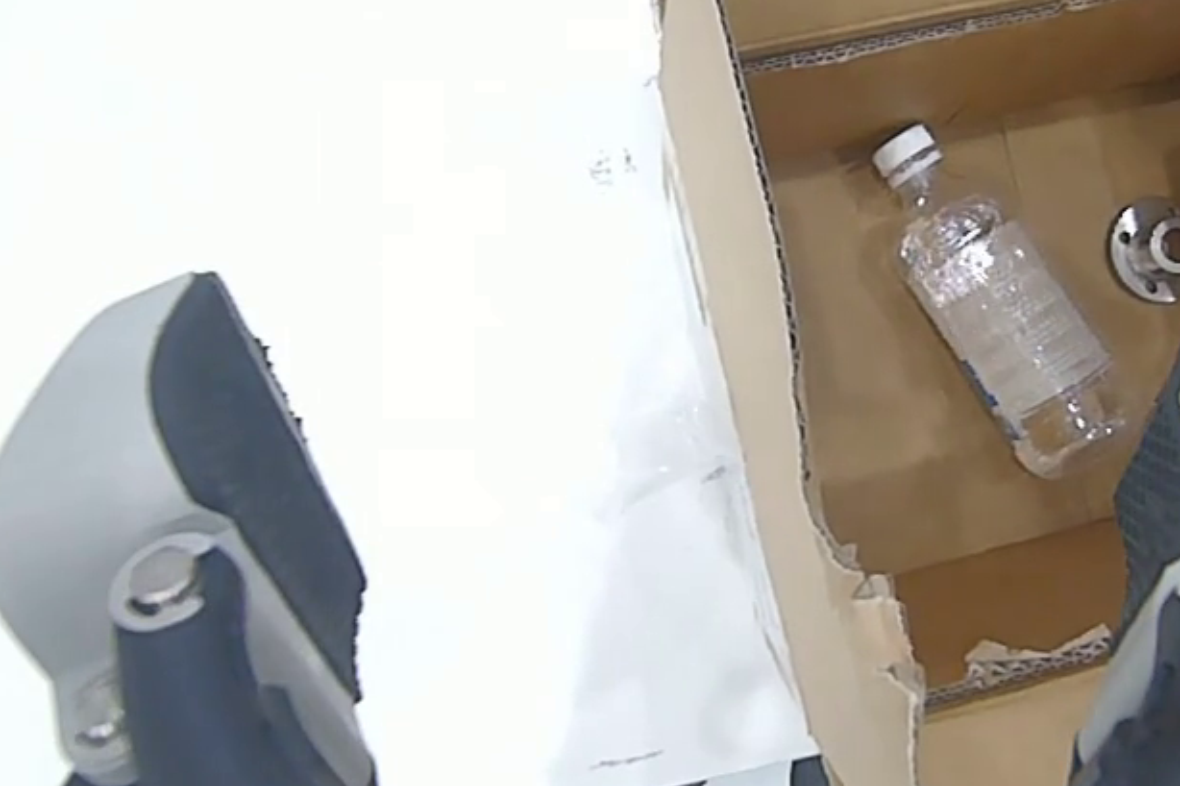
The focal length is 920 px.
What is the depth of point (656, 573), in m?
0.467
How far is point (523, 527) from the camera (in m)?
0.463
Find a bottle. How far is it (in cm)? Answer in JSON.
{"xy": [977, 271], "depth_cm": 44.3}
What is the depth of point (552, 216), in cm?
47.8
